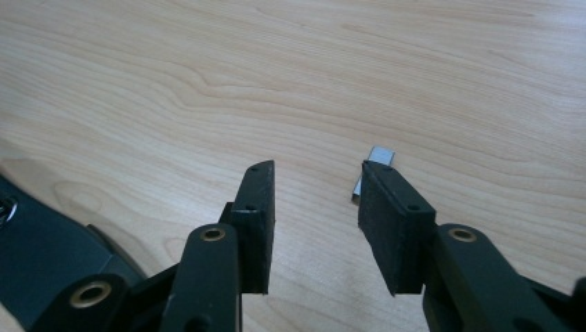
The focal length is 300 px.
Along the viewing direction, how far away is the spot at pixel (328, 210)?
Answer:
about 168 millimeters
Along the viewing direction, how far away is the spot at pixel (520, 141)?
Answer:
about 179 millimeters
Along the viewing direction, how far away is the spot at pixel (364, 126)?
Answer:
about 199 millimeters
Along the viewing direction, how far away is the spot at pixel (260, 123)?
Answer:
about 210 millimeters
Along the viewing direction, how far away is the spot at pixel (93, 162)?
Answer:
about 207 millimeters
